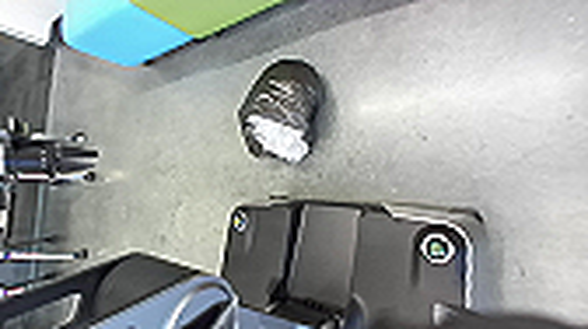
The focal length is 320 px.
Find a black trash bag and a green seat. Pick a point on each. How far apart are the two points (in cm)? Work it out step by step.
Black trash bag: at (285, 99), depth: about 99.3 cm
Green seat: at (201, 19), depth: about 128.9 cm
Offset in the image plane: about 52.4 cm
Depth offset = 128.9 - 99.3 = 29.6 cm
Straight-line distance = sqrt(offset in the image plane^2 + depth offset^2) = sqrt(52.4^2 + 29.6^2) = 60.2 cm
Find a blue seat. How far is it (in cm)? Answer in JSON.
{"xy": [110, 29], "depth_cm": 136.4}
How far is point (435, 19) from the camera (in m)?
0.955
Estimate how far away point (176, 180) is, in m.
1.581
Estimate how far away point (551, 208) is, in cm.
75.6
